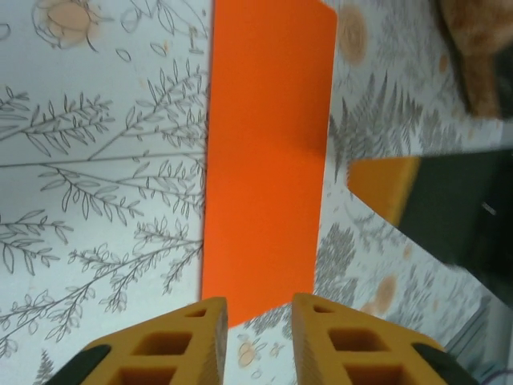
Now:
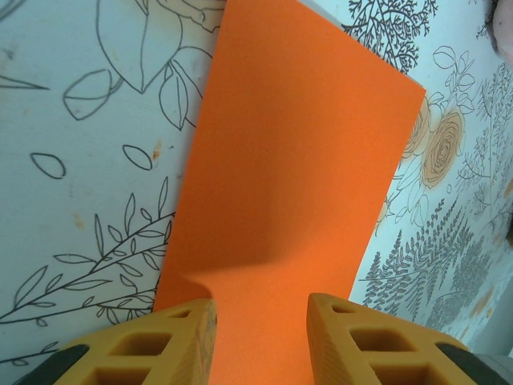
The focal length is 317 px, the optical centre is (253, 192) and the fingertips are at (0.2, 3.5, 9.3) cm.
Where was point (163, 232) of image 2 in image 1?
[182, 91]
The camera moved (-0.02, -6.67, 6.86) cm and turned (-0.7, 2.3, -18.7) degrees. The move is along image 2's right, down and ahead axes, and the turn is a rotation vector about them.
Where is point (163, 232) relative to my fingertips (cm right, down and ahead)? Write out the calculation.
In image 1: (182, 91)
Lens distortion: small
Corrected for the turn = (182, 91) rotated by (0.7, -2.3, 18.7) degrees = (206, 66)
Parallax in y = 66 - 232 = -166 px
Pixels from centre = 66 - 192 = -126 px
Depth = (focal length * move down - pixels from centre * move ahead) / parallax = (317 * (-6.67) - (-126) * 6.86) / (-166) = (-2114.39 - (-864.36)) / (-166) = -1250.03 / (-166) = 7.5 cm
Right of the camera = (x - centre x) * depth / focal length = (163 - 253) * 7.5 / 317 = -2.1 cm
Down from the camera = (y - centre y) * depth / focal length = (232 - 192) * 7.5 / 317 = 0.9 cm
From the fingertips = (right, down, depth) - fingertips = (-2.1, 0.9, 7.5) - (0.2, 3.5, 9.3) = (-2.3, -2.6, -1.8) cm
Between the fingers? no
